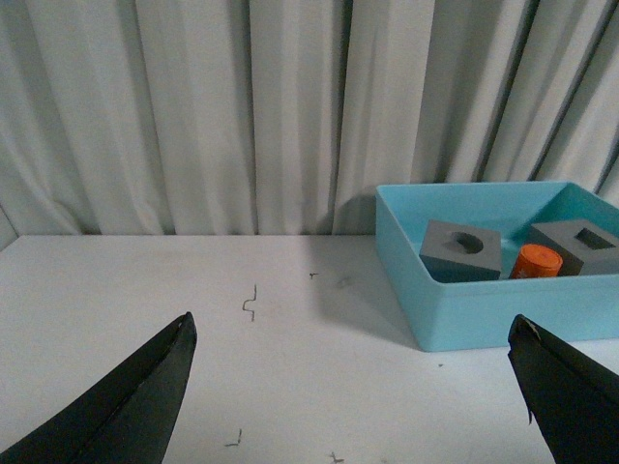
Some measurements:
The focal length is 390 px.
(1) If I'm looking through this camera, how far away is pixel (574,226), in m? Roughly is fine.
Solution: 0.51
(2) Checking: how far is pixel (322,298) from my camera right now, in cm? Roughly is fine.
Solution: 51
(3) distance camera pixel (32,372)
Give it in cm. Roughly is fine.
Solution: 40
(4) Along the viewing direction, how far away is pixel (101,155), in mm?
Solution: 545
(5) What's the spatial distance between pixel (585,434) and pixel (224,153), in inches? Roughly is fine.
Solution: 21
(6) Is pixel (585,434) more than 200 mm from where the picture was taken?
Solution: No.
